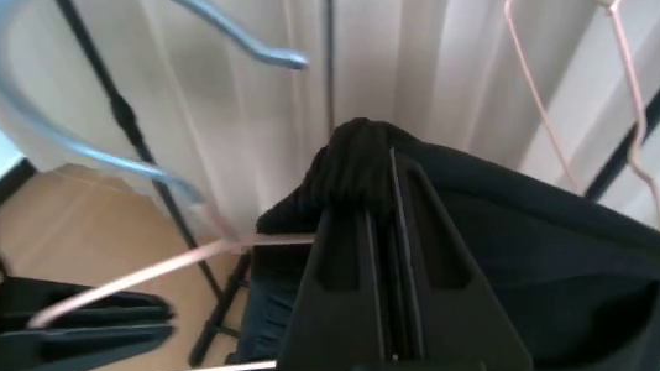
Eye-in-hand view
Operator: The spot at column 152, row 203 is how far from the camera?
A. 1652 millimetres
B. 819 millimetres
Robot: A. 1652 millimetres
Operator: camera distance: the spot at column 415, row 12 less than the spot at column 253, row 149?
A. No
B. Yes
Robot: B. Yes
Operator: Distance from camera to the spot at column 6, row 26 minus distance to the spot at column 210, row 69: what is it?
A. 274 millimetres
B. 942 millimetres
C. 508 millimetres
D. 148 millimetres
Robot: D. 148 millimetres
